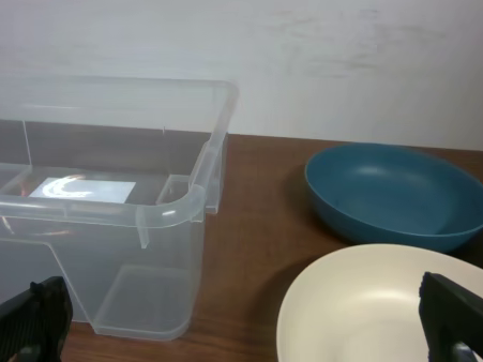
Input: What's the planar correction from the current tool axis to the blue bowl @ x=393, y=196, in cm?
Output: 20.3 cm right, 15.1 cm down
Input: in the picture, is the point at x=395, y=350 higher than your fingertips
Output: no
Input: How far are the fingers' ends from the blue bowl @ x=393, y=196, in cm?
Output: 41.4 cm
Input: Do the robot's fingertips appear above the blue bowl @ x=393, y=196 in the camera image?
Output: no
